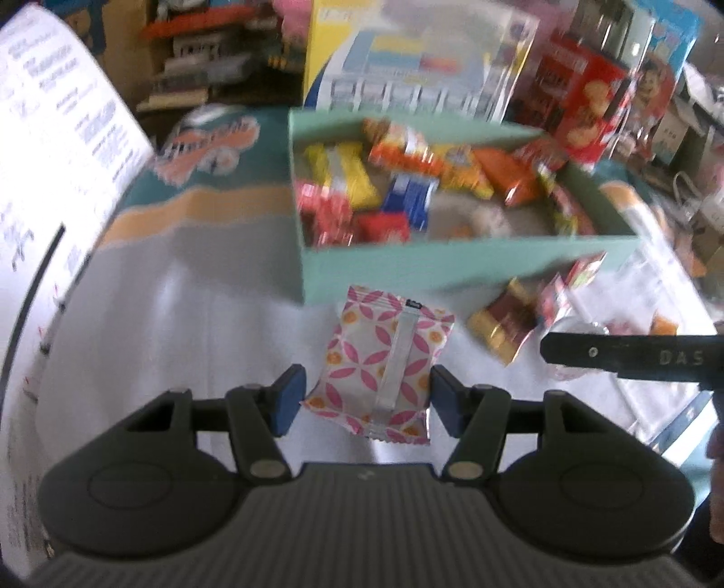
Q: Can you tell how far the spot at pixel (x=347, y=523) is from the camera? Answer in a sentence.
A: The distance from the camera to the spot at pixel (x=347, y=523) is 4.6 cm.
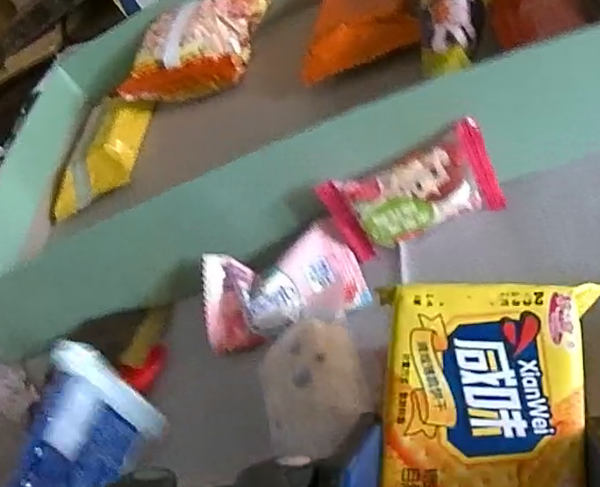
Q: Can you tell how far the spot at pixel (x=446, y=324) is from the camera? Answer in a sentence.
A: The distance from the camera to the spot at pixel (x=446, y=324) is 14.8 cm.
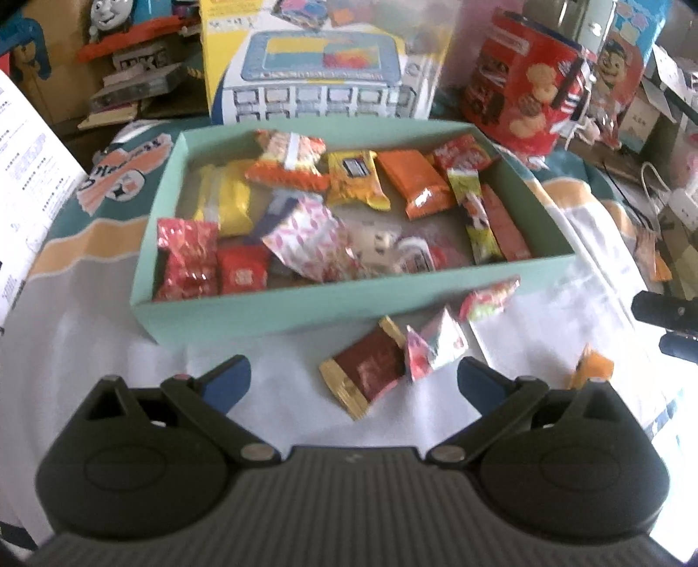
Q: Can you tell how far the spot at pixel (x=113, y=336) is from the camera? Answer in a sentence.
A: The distance from the camera to the spot at pixel (x=113, y=336) is 22.1 cm.
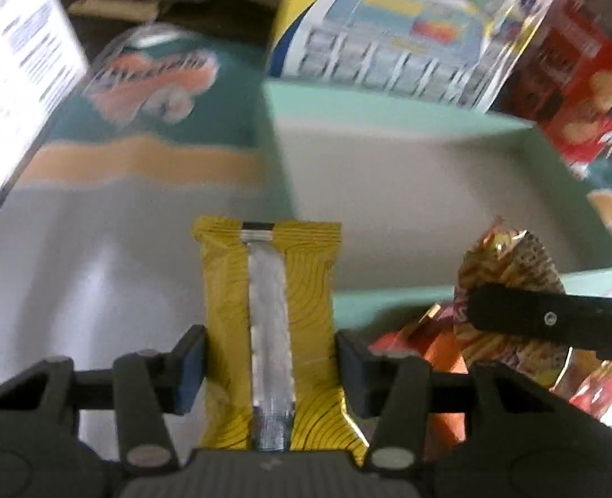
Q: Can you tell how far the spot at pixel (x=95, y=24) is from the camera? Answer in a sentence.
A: The distance from the camera to the spot at pixel (x=95, y=24) is 48.9 cm.
